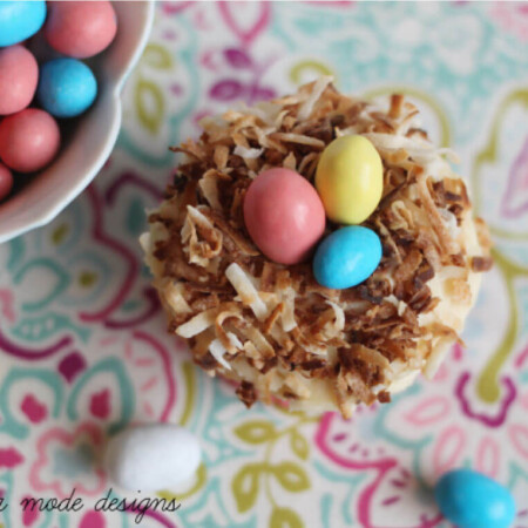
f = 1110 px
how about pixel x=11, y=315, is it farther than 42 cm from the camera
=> No
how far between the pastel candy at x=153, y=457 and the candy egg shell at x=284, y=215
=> 6.8 cm
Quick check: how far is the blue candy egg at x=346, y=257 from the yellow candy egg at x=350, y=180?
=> 1.6 cm
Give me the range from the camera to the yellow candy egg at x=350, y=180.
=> 22.3 cm
